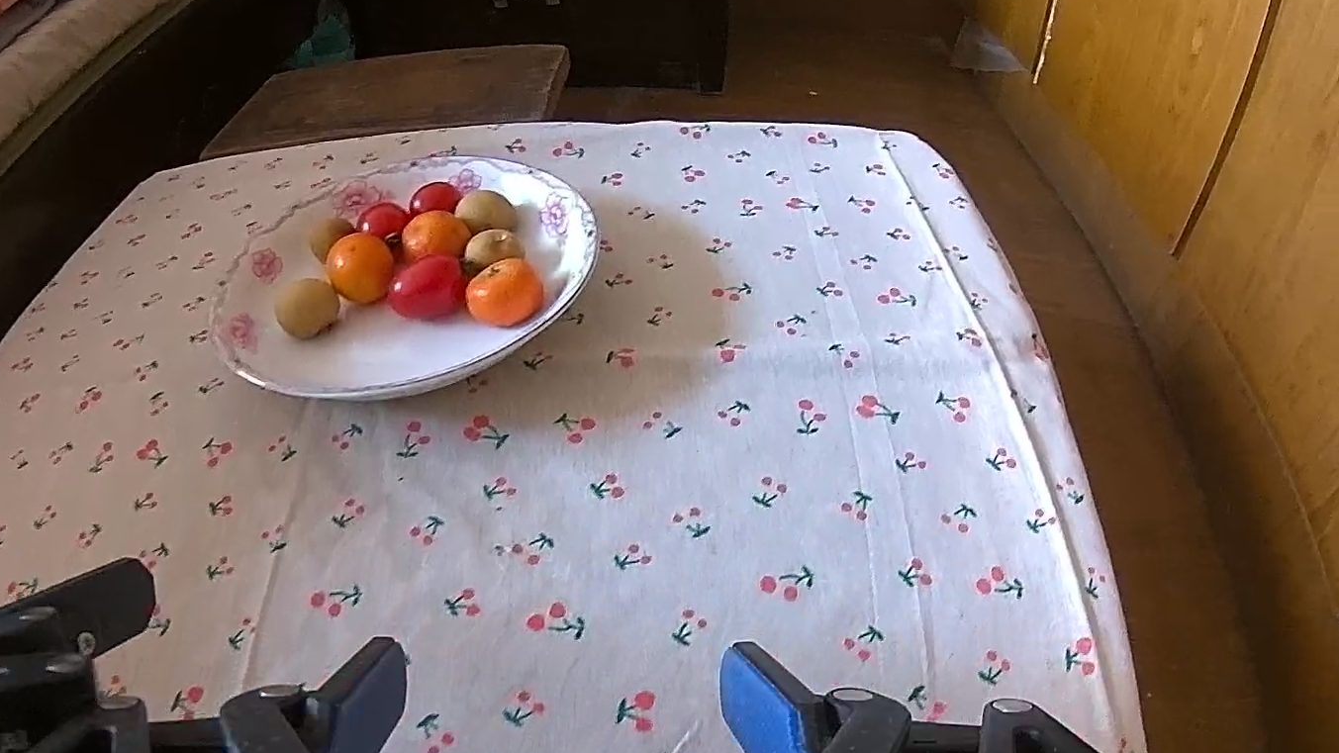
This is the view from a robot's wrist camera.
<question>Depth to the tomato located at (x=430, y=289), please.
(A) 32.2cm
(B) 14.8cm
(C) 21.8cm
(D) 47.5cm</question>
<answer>A</answer>
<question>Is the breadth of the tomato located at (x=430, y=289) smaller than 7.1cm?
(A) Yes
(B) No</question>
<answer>A</answer>
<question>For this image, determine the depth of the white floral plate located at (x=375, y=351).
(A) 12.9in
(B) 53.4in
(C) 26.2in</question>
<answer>A</answer>
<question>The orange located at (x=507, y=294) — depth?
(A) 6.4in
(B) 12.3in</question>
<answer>B</answer>
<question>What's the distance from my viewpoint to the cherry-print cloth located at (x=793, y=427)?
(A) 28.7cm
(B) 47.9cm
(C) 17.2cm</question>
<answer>A</answer>
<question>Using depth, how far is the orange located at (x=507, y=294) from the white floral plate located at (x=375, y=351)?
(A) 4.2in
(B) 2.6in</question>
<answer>B</answer>
